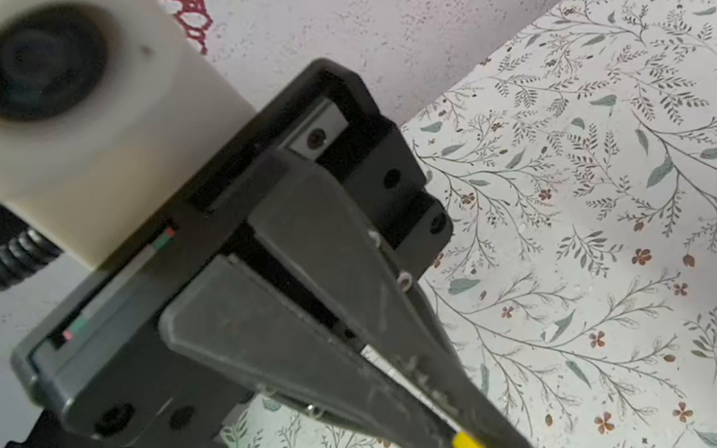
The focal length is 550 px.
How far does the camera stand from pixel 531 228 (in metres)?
0.51

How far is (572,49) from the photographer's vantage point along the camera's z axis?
64.8 centimetres

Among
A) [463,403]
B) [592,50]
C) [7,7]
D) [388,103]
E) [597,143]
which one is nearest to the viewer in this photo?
[7,7]

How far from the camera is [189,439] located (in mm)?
169

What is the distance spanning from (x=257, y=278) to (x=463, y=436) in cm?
5.6

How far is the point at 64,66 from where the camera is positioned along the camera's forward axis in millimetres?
94

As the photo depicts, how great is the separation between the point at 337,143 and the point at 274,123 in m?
0.02

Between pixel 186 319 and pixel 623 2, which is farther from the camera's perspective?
pixel 623 2

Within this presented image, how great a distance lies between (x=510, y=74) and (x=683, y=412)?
0.47 meters

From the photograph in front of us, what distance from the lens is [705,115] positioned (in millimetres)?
465

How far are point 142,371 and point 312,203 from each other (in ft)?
0.17

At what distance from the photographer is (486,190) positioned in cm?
57.7

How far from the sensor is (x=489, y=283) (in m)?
0.50

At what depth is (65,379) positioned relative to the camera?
0.14 m

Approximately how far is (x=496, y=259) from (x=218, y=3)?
0.42 meters

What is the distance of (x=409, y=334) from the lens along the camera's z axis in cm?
12.5

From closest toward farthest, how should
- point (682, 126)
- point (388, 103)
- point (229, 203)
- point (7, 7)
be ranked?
point (7, 7)
point (229, 203)
point (682, 126)
point (388, 103)

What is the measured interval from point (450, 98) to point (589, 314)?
15.14 inches

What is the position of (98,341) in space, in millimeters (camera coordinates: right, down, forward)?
(-53, 24, 143)

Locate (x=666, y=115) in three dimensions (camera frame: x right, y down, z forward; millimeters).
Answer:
(307, -103, 494)

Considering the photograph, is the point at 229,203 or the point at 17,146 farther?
the point at 229,203

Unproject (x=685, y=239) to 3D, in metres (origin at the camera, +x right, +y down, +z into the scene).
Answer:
(0.268, 0.013, 0.404)

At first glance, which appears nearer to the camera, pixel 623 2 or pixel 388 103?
pixel 623 2
